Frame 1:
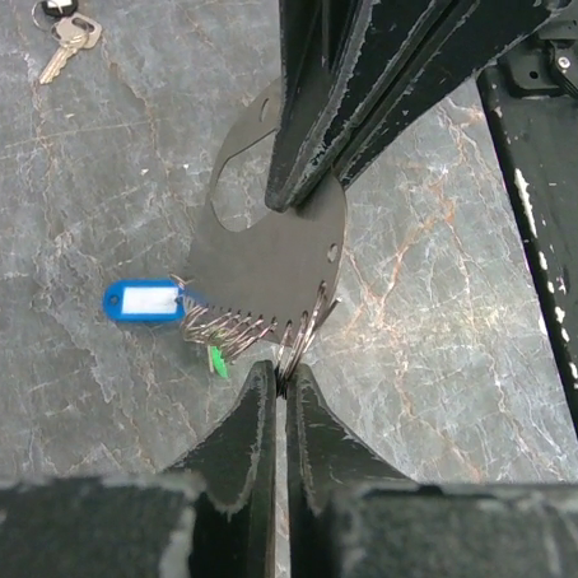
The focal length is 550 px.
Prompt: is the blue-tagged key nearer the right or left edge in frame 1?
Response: Left.

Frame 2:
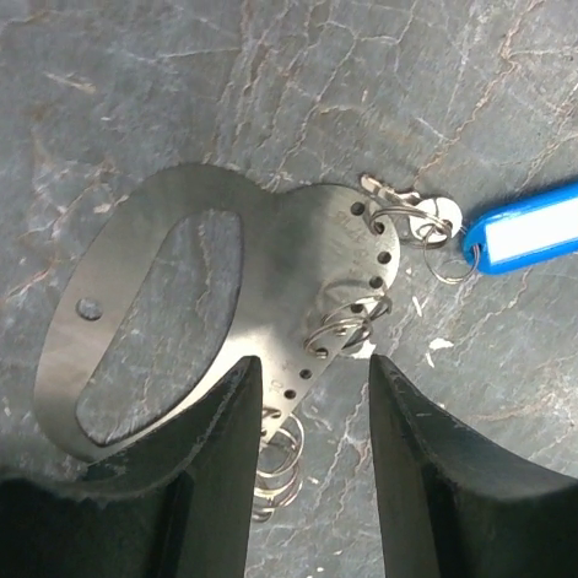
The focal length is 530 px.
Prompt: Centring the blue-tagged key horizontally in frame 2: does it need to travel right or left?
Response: Left.

